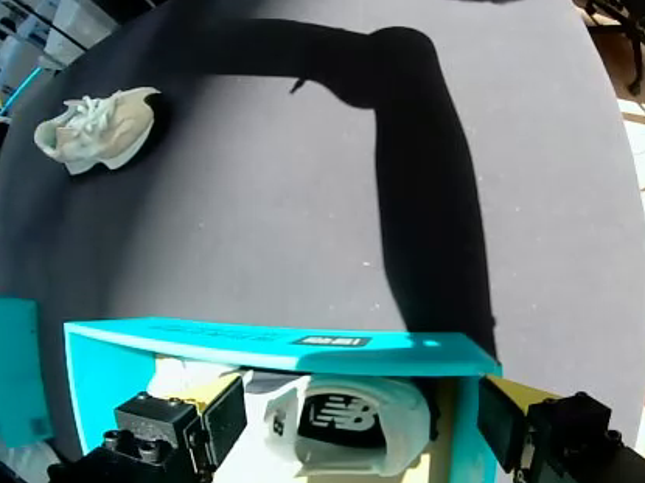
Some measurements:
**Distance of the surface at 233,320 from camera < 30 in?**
yes

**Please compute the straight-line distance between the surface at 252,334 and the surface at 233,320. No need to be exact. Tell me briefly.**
Around 3 in.

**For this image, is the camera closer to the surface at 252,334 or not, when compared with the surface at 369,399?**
no

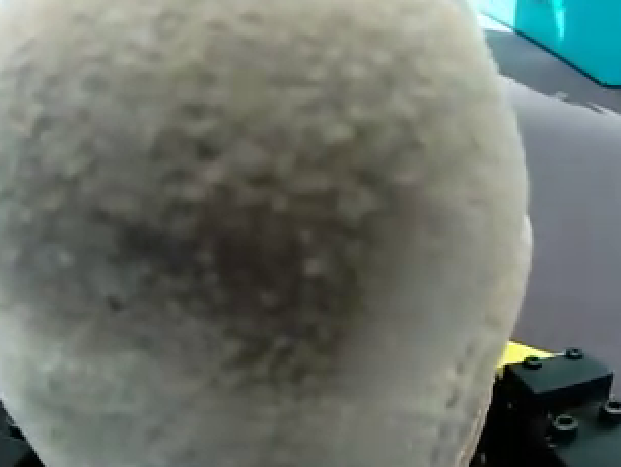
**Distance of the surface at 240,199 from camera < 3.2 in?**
yes

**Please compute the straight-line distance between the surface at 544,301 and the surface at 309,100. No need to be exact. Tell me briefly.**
Around 6 in.

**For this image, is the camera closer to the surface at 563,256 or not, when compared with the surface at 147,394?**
no

